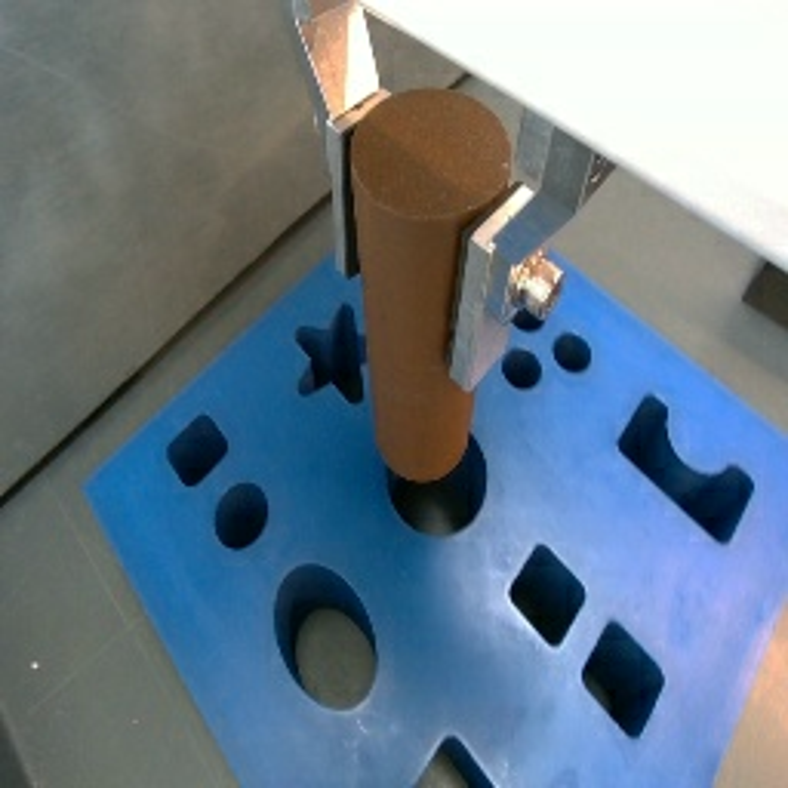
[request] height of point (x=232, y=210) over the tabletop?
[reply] approx. 26mm
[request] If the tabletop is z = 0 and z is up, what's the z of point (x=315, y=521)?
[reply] approx. 49mm
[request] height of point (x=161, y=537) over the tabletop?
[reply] approx. 49mm
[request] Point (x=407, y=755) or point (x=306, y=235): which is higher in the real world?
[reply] point (x=407, y=755)
